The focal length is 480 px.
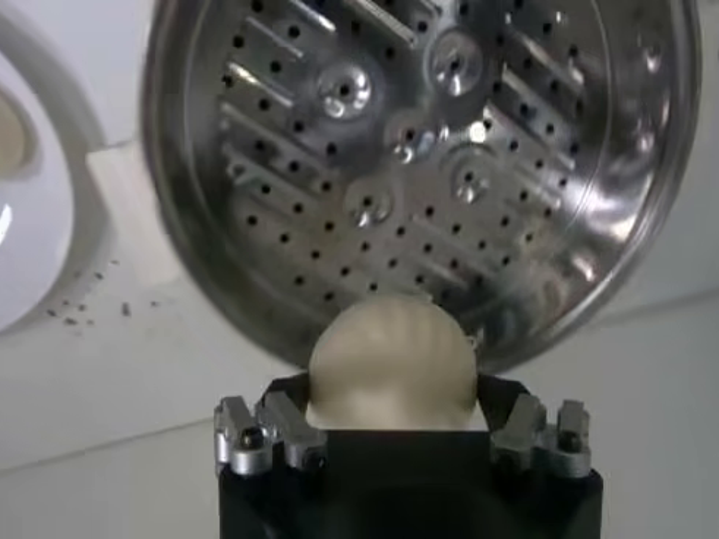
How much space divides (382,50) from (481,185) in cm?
10.8

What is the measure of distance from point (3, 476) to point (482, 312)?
53.6cm

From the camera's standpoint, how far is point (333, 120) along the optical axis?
299mm

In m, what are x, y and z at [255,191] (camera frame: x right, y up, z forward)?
(-0.067, 0.050, 0.310)

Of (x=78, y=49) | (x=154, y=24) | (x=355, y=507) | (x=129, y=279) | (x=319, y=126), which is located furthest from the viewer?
(x=129, y=279)

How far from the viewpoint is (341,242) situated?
1.078 ft

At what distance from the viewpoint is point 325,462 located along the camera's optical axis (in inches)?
5.90

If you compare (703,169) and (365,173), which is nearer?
(365,173)

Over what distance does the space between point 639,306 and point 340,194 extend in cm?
43.2

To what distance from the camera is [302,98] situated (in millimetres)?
293

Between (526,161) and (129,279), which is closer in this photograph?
(526,161)

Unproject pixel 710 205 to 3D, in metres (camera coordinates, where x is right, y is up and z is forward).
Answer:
(0.389, 0.070, 0.517)

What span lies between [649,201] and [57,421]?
589 millimetres

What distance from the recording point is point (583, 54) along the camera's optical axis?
0.30 meters

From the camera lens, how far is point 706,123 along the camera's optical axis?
47.8 cm

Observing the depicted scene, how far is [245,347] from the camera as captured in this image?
0.51 meters

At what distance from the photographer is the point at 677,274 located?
1.794 feet

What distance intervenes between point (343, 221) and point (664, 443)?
1.159ft

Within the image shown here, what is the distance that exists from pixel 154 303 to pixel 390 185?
11.58 inches

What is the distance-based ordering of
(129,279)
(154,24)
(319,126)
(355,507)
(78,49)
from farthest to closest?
(129,279)
(78,49)
(319,126)
(154,24)
(355,507)

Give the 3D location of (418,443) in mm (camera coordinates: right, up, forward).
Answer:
(20, -58, 160)

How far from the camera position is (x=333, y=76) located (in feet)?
0.95

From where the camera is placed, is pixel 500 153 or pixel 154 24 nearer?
pixel 154 24
